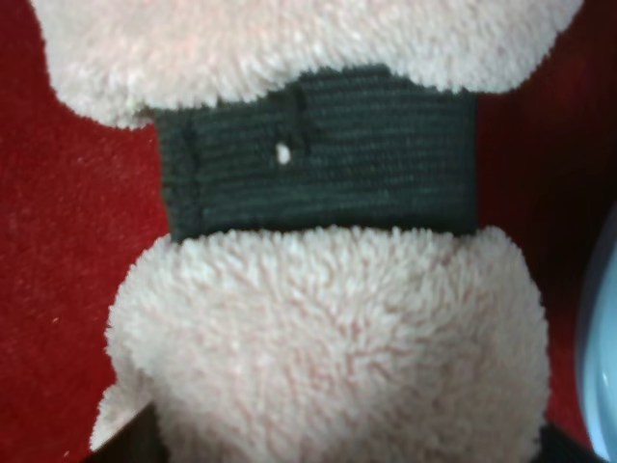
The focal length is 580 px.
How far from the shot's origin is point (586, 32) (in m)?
0.183

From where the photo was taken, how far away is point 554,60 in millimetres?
186

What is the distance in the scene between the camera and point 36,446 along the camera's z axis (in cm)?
21.3

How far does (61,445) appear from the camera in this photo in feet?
0.697

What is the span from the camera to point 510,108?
0.618 feet
